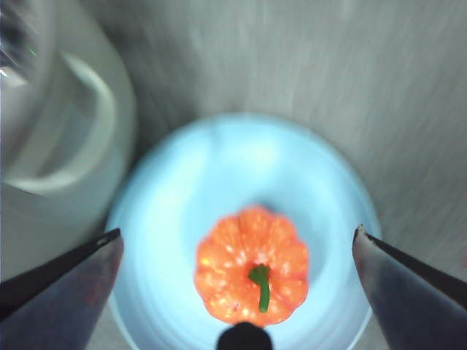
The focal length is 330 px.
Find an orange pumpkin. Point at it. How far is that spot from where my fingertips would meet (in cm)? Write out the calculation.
Where the fingertips would meet: pixel (239, 237), depth ≈ 13.4 cm
Orange pumpkin: pixel (252, 259), depth ≈ 20.7 cm
Forward = object depth - fingertip depth = 20.7 - 13.4 = 7.3 cm
Right of the fingertips ≈ 0.8 cm
Down from the fingertips ≈ 2.8 cm
Distance = √(forward² + right² + down²) = √(7.3² + 0.8² + 2.8²) = 7.9 cm
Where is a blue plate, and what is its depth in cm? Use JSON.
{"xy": [226, 163], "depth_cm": 28.1}
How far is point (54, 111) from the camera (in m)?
0.171
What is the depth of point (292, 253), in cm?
20.8
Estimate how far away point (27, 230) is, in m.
0.194
